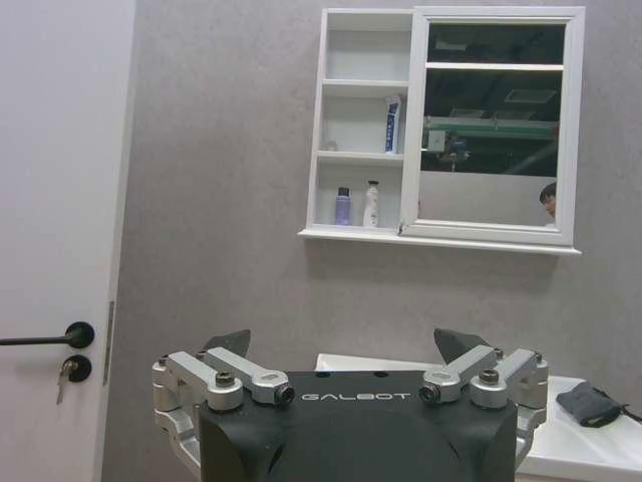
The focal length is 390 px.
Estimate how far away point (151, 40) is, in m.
1.338
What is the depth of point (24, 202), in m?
0.769
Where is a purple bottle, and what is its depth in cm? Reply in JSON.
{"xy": [342, 210], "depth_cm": 119.2}
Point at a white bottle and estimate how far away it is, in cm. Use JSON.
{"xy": [371, 213], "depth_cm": 118.7}
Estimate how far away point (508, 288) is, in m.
1.190
